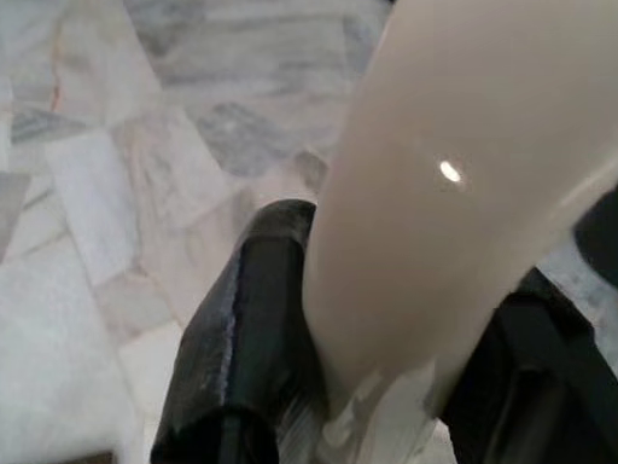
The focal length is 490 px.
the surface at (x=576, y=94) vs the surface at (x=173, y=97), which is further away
surface at (x=173, y=97)
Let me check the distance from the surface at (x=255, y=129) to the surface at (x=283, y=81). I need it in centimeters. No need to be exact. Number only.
17
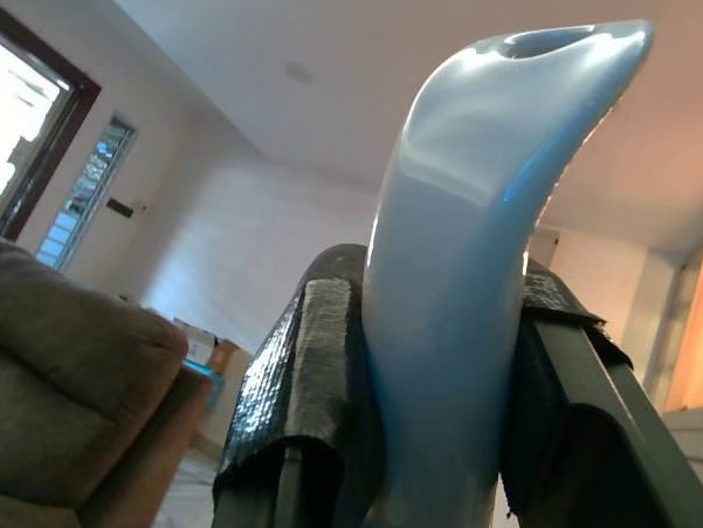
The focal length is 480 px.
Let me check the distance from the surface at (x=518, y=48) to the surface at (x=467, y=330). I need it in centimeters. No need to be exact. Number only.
4
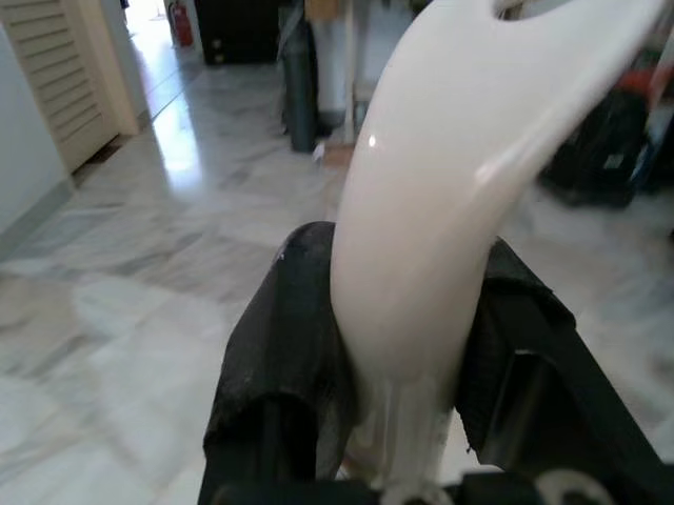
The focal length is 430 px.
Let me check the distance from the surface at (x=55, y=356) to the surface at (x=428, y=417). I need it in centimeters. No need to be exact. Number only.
121
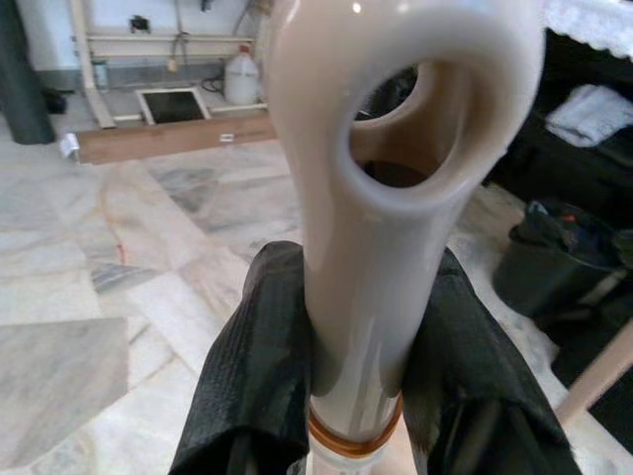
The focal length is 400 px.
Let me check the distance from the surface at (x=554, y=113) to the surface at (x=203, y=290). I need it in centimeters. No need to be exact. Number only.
113
